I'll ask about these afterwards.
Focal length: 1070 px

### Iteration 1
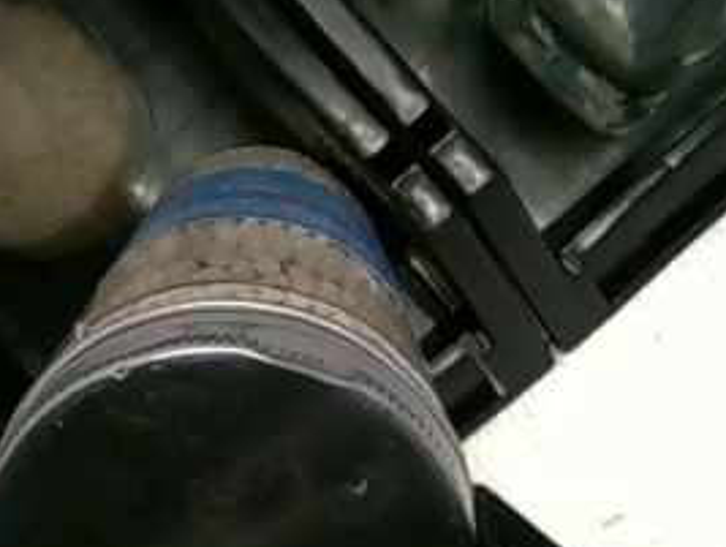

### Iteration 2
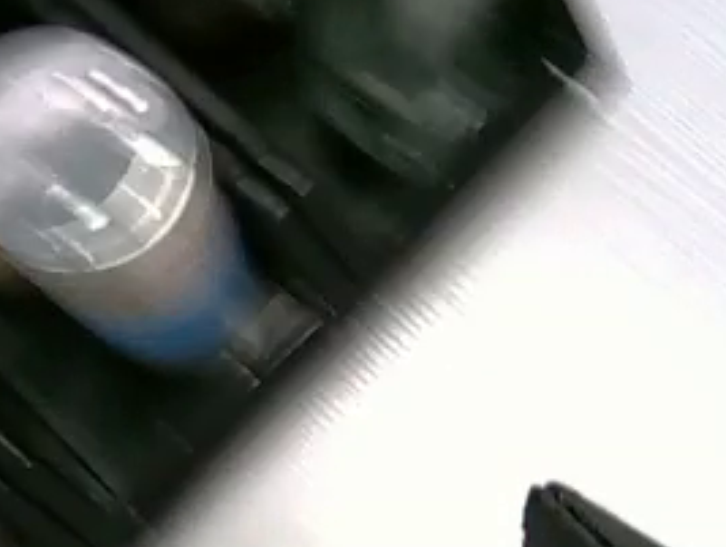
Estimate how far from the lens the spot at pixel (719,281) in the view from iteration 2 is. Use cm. 39.1cm
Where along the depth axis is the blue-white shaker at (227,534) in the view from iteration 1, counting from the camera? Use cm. 11.5cm
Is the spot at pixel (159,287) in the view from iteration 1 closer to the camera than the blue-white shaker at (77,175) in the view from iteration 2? yep
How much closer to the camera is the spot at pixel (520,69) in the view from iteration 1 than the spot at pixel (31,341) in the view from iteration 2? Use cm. 8.2cm
